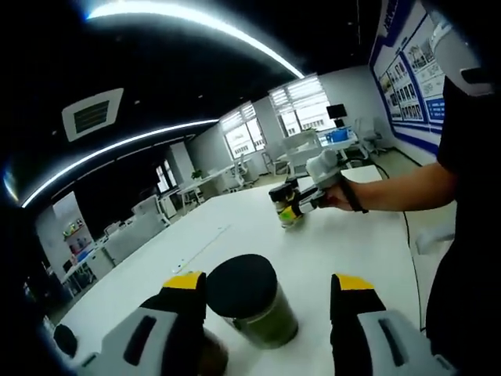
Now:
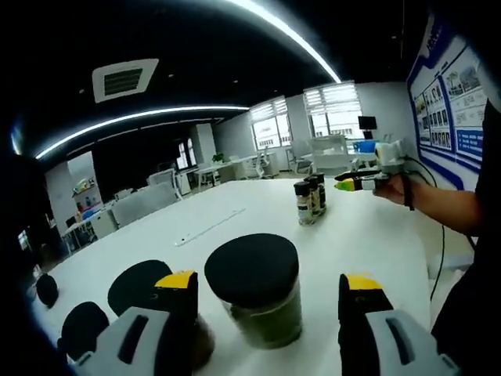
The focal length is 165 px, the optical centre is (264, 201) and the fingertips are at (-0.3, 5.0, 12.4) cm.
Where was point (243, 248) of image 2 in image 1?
[232, 269]
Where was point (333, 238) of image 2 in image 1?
[315, 236]
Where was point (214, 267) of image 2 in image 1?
[211, 290]
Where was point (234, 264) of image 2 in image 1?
[226, 284]
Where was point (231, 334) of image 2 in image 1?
[238, 344]
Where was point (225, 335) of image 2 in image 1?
[235, 346]
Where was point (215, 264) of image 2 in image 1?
[212, 287]
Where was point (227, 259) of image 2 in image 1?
[220, 281]
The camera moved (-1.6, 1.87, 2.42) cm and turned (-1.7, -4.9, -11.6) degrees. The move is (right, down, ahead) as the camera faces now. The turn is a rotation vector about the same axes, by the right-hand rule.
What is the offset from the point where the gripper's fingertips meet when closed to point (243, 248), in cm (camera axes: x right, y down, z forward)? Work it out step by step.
In image 1: (232, 269)
Lens distortion: small
Without the rotation = (232, 269) rotated by (1.7, 4.9, 11.6) degrees = (235, 256)
Parallax in x = 235 - 243 = -8 px, too small to triangulate
Depth ~ 15.2 cm
Right of the camera ~ -1.9 cm
Down from the camera ~ 4.5 cm
From the fingertips = (right, down, depth) - fingertips = (-1.9, 4.5, 15.2) - (-0.3, 5.0, 12.4) = (-1.6, -0.5, 2.8) cm
Between the fingers? no
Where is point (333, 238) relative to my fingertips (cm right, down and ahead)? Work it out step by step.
In image 1: (315, 236)
Lens distortion: too large to triangulate
Depth ~ 33.9 cm
Right of the camera ~ 15.4 cm
Down from the camera ~ 8.3 cm
From the fingertips = (right, down, depth) - fingertips = (15.4, 8.3, 33.9) - (-0.3, 5.0, 12.4) = (15.7, 3.3, 21.5) cm
Between the fingers? no
